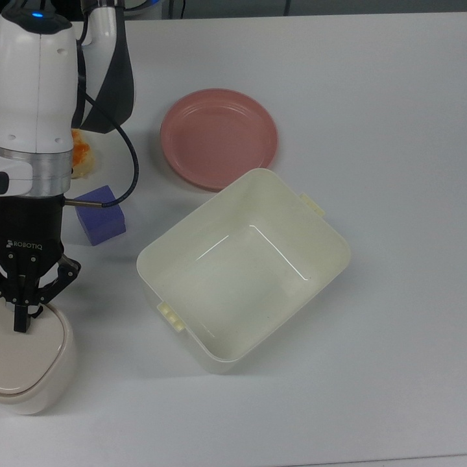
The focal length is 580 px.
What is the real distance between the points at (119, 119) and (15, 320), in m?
0.27
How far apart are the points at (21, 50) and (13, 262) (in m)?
0.23
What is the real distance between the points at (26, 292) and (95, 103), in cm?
23.5
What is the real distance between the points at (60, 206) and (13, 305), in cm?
13.8
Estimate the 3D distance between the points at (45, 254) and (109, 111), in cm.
18.4
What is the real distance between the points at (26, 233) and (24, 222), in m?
0.01
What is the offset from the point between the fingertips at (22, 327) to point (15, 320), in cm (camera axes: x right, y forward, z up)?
-0.5, -1.6, 1.1
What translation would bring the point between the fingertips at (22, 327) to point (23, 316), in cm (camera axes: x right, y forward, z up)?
0.5, -1.8, 1.6
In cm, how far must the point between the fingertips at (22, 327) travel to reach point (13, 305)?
3.5
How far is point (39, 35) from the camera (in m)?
0.55
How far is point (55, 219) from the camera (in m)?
0.64
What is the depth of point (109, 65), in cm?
67.0
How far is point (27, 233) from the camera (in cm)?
62.3
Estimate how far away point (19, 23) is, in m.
0.55
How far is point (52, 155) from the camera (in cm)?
59.5
